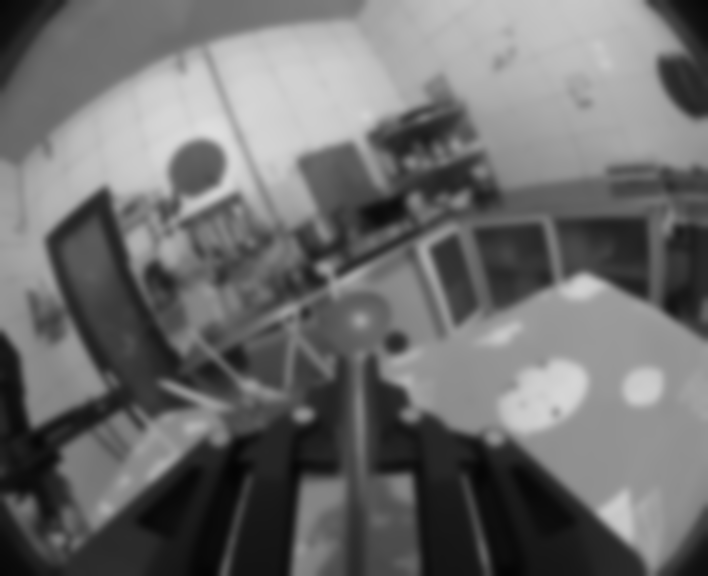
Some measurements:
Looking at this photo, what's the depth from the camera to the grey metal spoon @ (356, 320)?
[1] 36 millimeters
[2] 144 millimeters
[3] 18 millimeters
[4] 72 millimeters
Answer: 2
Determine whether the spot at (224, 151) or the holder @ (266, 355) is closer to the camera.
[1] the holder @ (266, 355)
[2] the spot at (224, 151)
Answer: 1
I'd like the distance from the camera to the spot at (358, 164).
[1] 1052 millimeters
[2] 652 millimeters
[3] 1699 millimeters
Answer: 3
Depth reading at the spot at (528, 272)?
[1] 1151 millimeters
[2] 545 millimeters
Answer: 1
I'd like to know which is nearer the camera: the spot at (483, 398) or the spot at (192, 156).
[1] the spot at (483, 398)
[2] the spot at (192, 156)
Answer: 1
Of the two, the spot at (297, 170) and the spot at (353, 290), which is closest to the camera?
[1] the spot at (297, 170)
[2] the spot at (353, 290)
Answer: 2
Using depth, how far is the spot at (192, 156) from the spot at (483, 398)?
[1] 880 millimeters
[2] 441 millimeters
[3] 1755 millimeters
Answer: 3
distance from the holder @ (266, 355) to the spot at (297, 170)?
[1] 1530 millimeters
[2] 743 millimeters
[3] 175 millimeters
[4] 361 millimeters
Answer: 1
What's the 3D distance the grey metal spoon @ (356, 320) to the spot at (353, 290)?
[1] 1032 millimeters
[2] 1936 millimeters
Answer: 1
